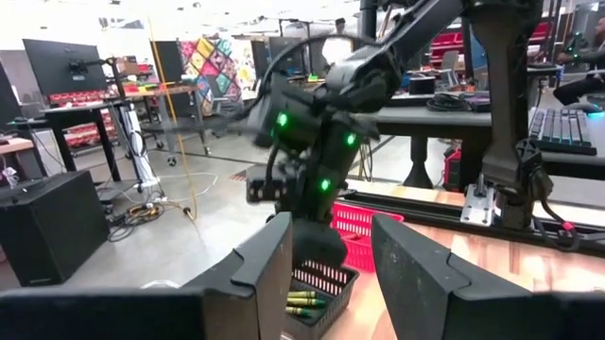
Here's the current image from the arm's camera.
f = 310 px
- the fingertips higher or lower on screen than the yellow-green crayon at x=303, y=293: higher
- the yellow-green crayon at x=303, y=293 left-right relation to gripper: left
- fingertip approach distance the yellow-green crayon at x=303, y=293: 264 mm
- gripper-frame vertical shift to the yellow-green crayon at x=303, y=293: down by 263 mm
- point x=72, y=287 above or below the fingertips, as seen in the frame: below
